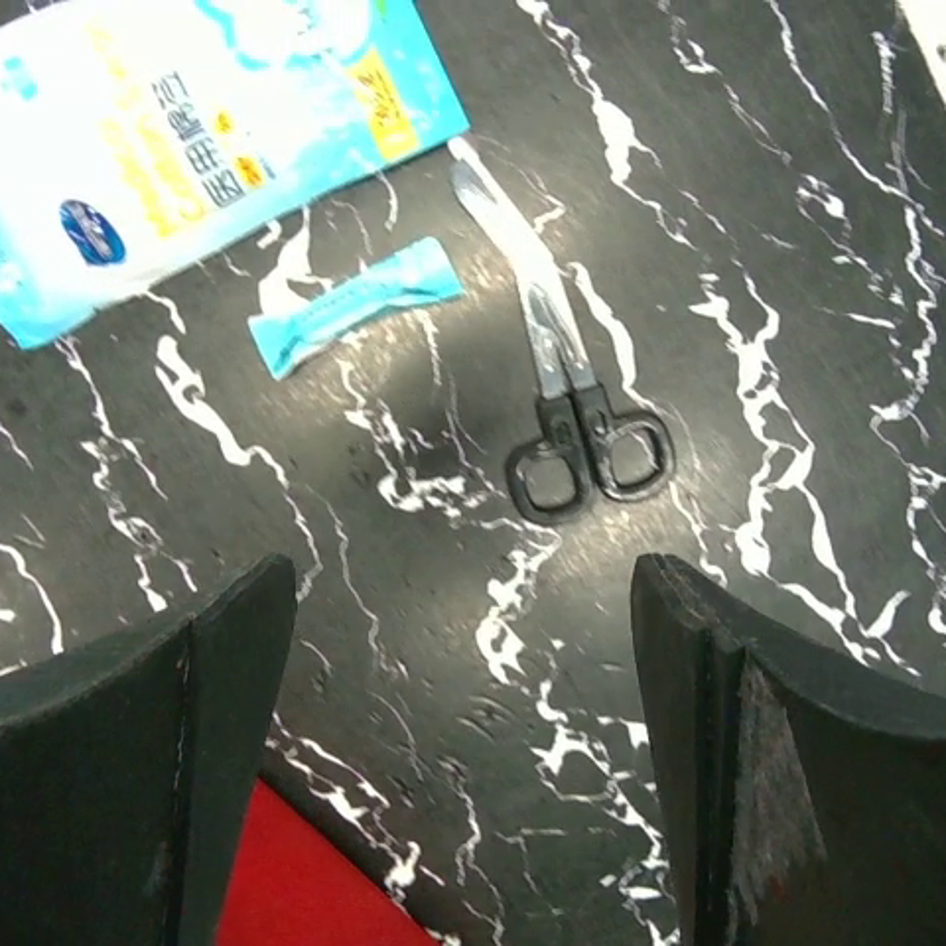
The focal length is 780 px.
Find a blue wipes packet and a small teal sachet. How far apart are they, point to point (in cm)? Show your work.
Blue wipes packet: pixel (168, 148), depth: about 25.2 cm
Small teal sachet: pixel (355, 306), depth: about 27.2 cm
Gap in the image plane: about 7.5 cm
Depth gap = 27.2 - 25.2 = 2.0 cm
Distance = sqrt(gap in the image plane^2 + depth gap^2) = sqrt(7.5^2 + 2.0^2) = 7.8 cm
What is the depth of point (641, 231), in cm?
28.0
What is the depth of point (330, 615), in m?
0.298
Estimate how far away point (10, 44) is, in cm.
24.6
